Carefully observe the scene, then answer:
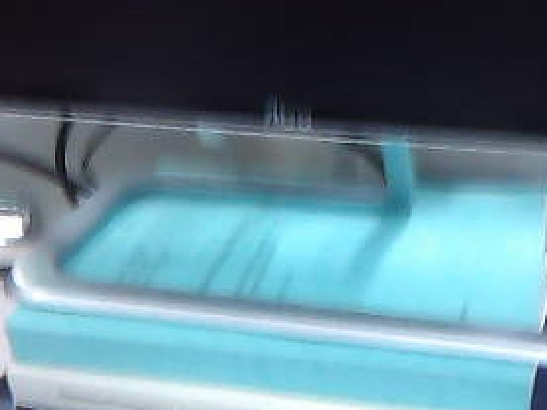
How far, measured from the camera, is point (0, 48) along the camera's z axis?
45.9 centimetres

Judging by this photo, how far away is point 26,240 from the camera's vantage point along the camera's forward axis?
73.2 centimetres

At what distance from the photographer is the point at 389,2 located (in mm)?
396

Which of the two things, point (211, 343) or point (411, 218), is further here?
point (411, 218)

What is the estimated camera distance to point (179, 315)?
1.438ft

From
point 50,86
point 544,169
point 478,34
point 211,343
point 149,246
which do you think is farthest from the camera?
point 544,169

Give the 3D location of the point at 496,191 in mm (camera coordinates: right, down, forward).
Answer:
(137, -9, 545)

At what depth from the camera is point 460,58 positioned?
39.9 centimetres

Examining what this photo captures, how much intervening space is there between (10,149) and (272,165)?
0.226 meters

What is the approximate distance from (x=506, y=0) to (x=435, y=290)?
149mm

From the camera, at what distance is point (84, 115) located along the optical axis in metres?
0.467

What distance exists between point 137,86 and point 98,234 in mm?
106

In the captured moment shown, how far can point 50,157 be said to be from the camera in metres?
0.693

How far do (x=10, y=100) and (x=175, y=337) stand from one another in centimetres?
14.8

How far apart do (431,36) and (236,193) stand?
0.641 feet

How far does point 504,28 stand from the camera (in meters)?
0.387

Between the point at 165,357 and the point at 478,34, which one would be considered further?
the point at 165,357

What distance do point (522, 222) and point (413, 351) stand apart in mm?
136

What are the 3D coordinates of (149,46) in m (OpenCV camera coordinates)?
(-0.057, -0.075, 0.438)

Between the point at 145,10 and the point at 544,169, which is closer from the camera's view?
the point at 145,10

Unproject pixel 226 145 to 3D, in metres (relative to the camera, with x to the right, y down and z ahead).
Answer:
(-0.030, -0.039, 0.601)

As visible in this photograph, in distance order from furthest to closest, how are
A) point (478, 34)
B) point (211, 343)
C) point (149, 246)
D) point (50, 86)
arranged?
1. point (149, 246)
2. point (50, 86)
3. point (211, 343)
4. point (478, 34)

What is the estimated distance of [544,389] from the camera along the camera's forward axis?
45.1 cm
